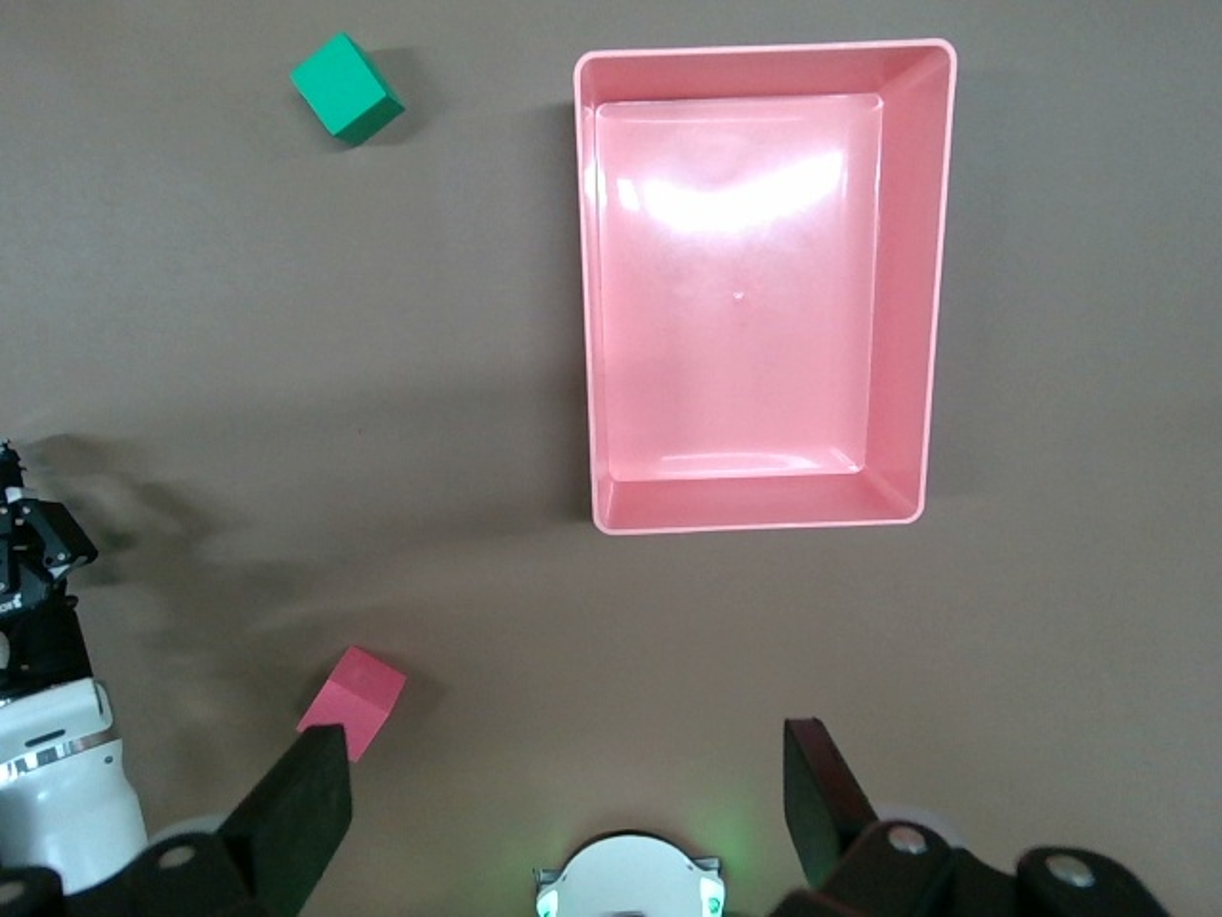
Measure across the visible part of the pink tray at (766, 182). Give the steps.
True span ≈ 32.0 cm
Edge pixels: (764, 48), (781, 525)
Span in pixels = √((781 - 764)² + (525 - 48)²) = 477 px
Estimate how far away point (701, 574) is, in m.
0.65
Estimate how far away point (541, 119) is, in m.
0.56
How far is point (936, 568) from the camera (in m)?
0.65
